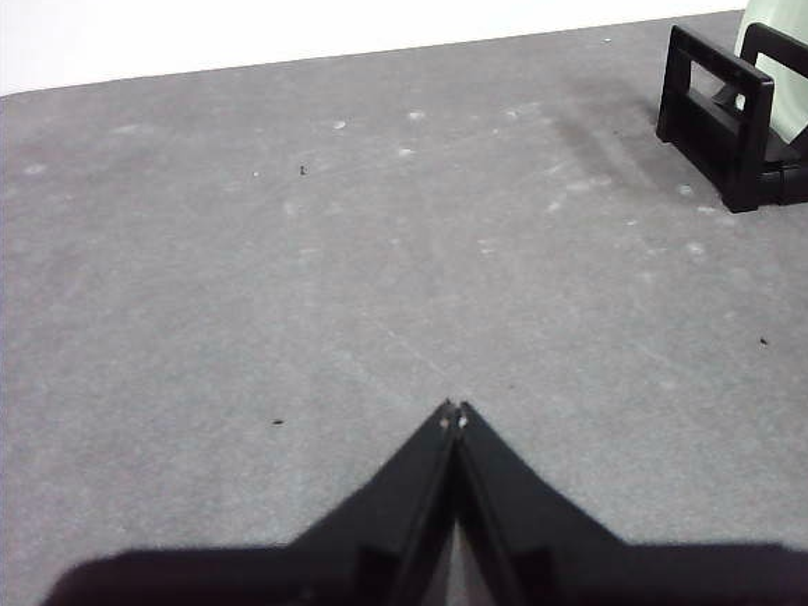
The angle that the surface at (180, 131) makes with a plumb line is 90 degrees.
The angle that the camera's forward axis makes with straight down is 53 degrees.
